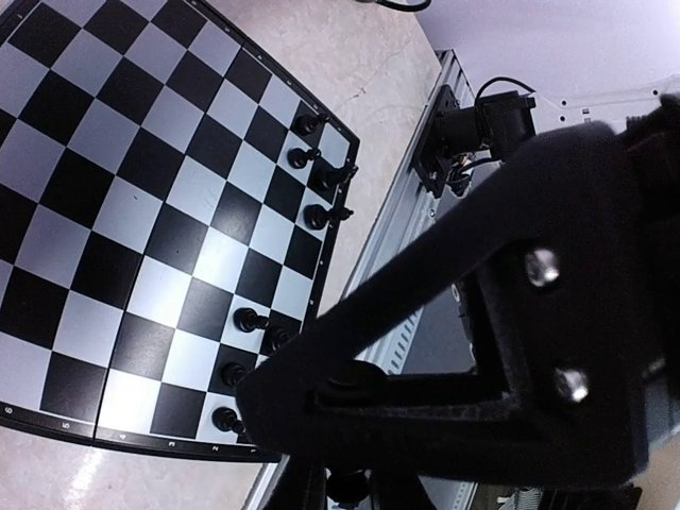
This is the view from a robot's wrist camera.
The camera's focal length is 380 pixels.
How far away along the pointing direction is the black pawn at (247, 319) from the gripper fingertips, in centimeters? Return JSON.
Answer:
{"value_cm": 12.5}
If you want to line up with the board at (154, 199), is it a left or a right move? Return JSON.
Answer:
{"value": "left"}
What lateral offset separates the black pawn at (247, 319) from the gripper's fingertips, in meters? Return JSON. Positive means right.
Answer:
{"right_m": -0.060}
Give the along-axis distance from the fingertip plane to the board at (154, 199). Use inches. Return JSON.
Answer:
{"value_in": 4.7}
